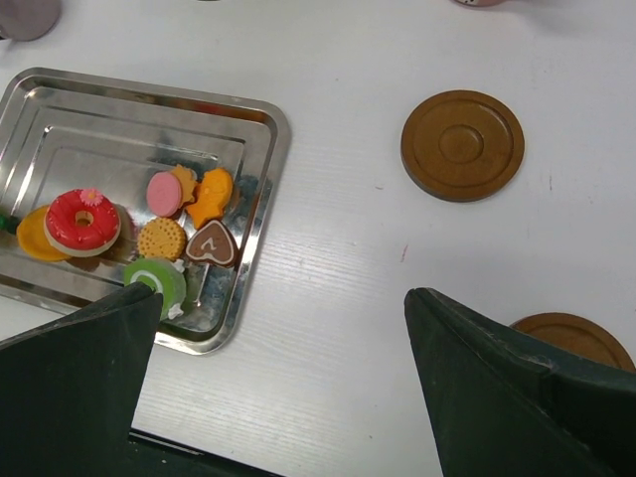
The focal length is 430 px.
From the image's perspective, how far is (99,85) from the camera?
1.517 feet

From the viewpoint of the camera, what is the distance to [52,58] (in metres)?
0.489

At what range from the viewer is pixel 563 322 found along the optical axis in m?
0.363

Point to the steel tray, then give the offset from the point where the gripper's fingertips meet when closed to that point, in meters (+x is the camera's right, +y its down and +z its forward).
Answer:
(118, 89), offset (-0.209, -0.183, 0.311)

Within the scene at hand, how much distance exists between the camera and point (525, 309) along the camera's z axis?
37.7 cm

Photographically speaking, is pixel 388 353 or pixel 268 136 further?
pixel 268 136

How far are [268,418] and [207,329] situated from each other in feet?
0.321

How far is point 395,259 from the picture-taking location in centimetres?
39.7

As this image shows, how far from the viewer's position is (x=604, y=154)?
1.313 feet

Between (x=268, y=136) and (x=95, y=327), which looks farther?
(x=268, y=136)

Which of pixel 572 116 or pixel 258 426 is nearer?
pixel 258 426

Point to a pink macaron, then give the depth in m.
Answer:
[165, 193], 0.413 m

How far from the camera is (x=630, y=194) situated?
39.0cm

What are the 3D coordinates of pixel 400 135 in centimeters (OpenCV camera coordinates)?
(7.8, -9.8, 41.4)

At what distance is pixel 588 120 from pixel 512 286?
0.173 m

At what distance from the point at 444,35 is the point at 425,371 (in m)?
0.409

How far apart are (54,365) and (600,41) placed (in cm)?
51.8

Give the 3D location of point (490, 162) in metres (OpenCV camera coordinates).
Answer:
(0.156, -0.069, 0.399)

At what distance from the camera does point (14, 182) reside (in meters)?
0.455

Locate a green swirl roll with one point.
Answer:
[154, 281]

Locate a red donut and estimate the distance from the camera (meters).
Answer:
(82, 221), 0.408 meters
